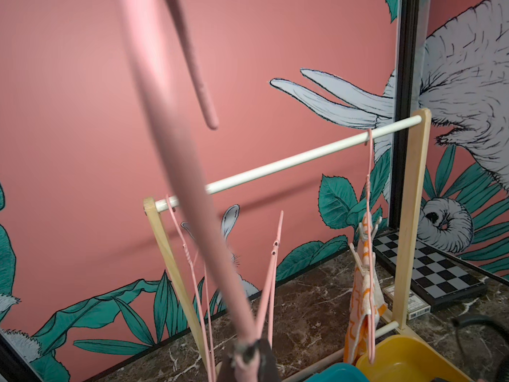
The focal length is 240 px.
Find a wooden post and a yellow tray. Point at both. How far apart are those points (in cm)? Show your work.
Wooden post: at (417, 144), depth ~ 39.9 cm
Yellow tray: at (407, 365), depth ~ 49.9 cm
Gap across the image ~ 39.9 cm
Depth gap = 49.9 - 39.9 = 10.0 cm
Straight-line distance = sqrt(gap across the image**2 + depth gap**2) = sqrt(39.9**2 + 10.0**2) = 41.1 cm
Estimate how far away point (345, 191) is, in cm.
83.0
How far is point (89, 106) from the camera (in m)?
0.483
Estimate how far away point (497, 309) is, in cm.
56.5
